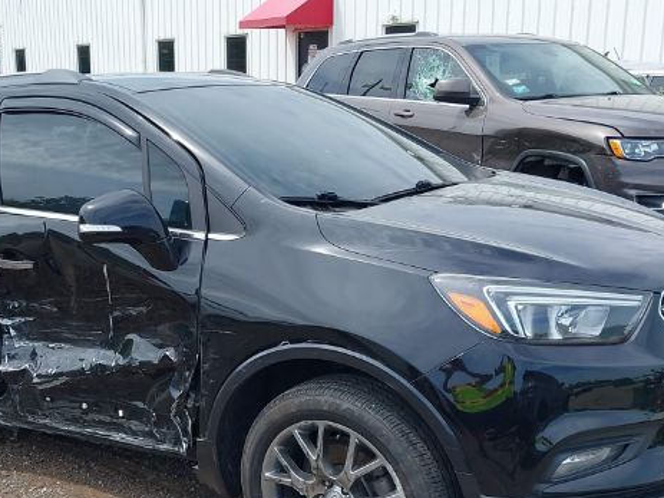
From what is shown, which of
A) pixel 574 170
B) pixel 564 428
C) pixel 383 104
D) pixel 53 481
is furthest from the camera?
pixel 383 104

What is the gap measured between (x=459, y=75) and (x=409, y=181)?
419cm

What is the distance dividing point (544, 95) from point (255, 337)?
16.8 ft

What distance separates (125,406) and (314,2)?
16600mm

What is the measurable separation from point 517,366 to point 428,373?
256 millimetres

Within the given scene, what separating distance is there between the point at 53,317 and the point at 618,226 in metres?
2.12

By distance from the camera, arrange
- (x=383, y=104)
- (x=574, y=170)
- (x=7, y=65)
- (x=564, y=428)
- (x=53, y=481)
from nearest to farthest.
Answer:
(x=564, y=428), (x=53, y=481), (x=574, y=170), (x=383, y=104), (x=7, y=65)

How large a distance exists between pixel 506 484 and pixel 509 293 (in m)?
0.56

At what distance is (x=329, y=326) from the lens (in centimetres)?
315

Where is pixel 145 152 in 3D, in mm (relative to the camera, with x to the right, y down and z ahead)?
(-695, -358, 3741)

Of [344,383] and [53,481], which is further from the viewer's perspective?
[53,481]

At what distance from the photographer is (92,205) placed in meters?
3.45

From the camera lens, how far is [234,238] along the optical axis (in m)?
3.44

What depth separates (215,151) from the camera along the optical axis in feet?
12.0

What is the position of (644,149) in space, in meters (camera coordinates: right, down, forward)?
(2.06, -0.65, 6.95)

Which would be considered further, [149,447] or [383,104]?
[383,104]

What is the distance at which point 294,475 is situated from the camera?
10.8ft

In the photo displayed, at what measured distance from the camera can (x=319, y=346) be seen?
3180 mm

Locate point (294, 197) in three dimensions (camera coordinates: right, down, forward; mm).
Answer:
(-134, -181, 3584)

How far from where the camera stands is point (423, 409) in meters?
3.01

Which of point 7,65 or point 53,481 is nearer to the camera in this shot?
point 53,481

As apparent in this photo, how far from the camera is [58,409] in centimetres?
390

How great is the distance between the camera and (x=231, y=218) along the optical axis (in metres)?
3.46
